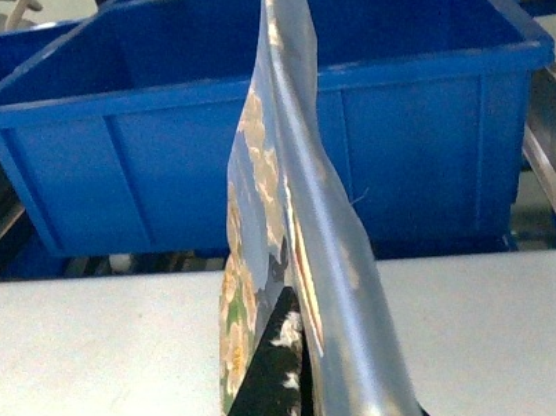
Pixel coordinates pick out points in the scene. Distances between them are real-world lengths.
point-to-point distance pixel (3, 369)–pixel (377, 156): 12.9 inches
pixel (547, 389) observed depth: 13.0 inches
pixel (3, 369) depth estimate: 16.4 inches
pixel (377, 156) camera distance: 17.2 inches
